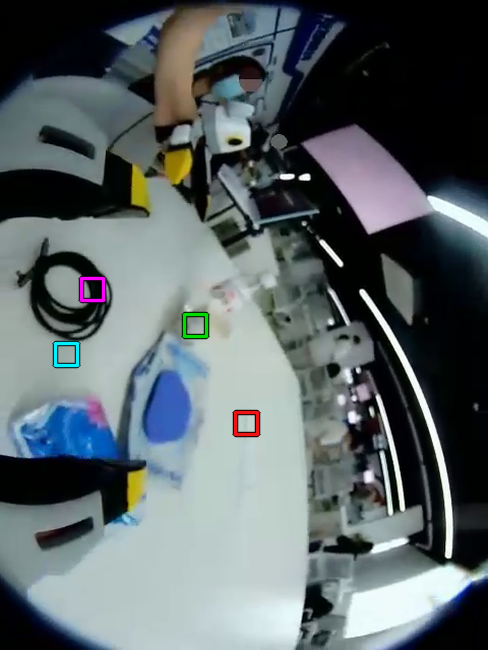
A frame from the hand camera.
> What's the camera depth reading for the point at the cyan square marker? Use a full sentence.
In camera coordinates, the point at the cyan square marker has a depth of 16.9 centimetres.
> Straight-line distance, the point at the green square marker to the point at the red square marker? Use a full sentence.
The distance of the point at the green square marker from the point at the red square marker is about 28.2 centimetres.
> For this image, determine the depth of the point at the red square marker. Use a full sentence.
The point at the red square marker sits 48.2 centimetres from the camera.
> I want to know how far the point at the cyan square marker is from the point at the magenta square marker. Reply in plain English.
Straight-line distance, the point at the cyan square marker to the point at the magenta square marker: 9.0 centimetres.
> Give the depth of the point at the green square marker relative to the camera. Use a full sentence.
From the look of it, the point at the green square marker is 33.1 centimetres from the camera.
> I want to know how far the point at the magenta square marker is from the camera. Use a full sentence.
Measured from the camera, the point at the magenta square marker is 21.6 centimetres away.
